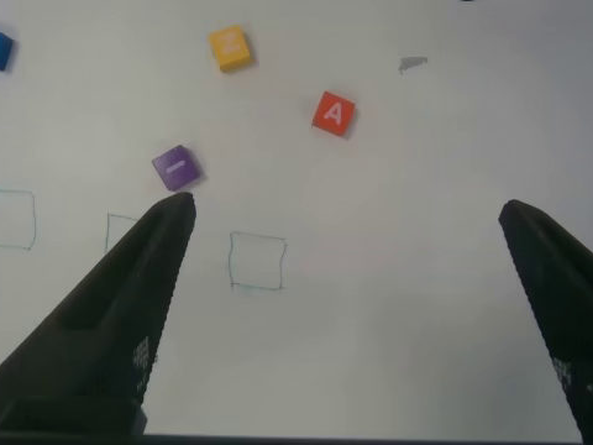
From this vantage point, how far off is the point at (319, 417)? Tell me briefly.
About 37.2 centimeters from the camera.
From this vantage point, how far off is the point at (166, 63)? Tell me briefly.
About 36.8 centimeters from the camera.
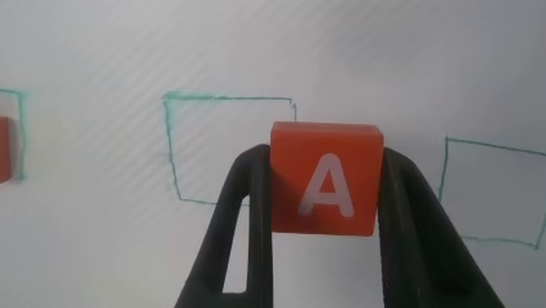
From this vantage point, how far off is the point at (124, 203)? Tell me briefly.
About 19.8 centimeters from the camera.
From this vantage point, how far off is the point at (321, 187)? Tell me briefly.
About 11.6 centimeters from the camera.
